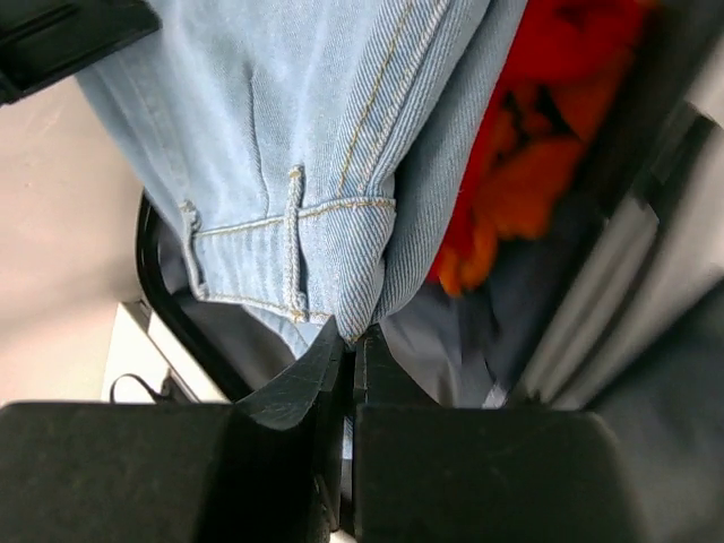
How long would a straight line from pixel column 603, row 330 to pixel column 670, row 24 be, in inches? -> approx 5.8 inches
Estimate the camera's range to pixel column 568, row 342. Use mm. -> It's about 237 millimetres away.
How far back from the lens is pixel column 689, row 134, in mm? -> It's 194 millimetres away.
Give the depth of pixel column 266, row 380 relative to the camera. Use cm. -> About 39.1 centimetres from the camera.
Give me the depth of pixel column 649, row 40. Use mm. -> It's roughly 208 millimetres from the lens.
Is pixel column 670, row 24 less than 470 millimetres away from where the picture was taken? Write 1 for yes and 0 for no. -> 1
